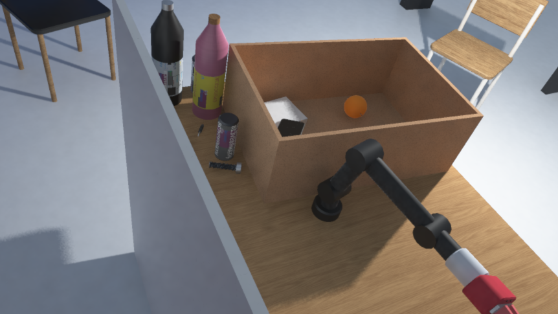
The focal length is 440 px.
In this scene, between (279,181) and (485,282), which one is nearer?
(485,282)

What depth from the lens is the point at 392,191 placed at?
3.112ft

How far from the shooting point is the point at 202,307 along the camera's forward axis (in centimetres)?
85.1

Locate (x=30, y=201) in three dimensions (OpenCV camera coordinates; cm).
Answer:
(-114.3, 20.6, 202.7)

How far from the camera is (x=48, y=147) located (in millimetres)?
2275

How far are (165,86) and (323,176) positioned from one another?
0.53m

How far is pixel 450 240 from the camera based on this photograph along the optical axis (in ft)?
3.05

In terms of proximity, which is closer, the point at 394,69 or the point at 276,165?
the point at 276,165

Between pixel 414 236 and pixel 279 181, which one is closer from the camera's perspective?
pixel 414 236

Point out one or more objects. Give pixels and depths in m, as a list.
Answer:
- bottle (210, 70): 1.196 m
- can (226, 136): 1.142 m
- bolt (226, 166): 1.170 m

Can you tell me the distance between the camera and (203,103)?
4.184 feet

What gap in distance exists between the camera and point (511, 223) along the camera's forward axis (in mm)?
2489

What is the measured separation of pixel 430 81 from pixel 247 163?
0.62 metres

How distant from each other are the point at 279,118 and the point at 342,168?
371 mm

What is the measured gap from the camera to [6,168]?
2137mm

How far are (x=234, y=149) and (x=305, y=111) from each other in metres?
0.33

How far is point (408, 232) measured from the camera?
1.15m

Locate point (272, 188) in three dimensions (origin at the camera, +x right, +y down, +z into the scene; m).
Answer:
(-0.015, 0.079, 1.096)
